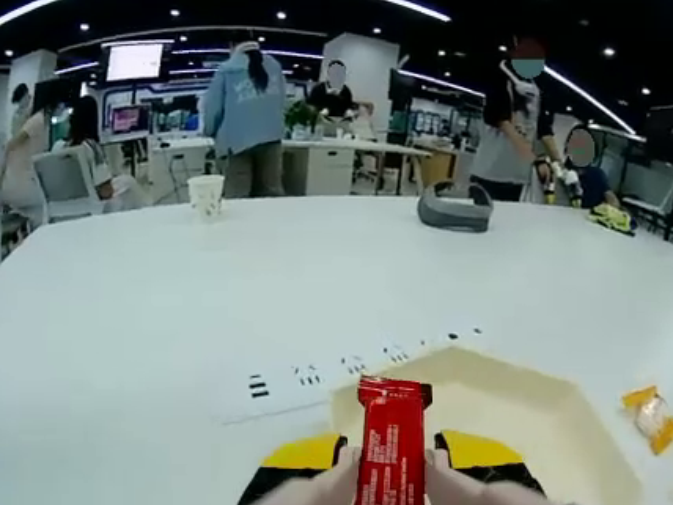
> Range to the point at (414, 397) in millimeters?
142 mm
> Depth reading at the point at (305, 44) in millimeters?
5120 mm
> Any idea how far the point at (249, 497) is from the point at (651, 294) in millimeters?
754 mm
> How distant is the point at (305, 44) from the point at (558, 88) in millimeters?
4361 mm
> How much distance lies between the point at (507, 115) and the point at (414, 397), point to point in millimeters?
1557 mm
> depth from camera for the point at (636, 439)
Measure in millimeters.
163 mm
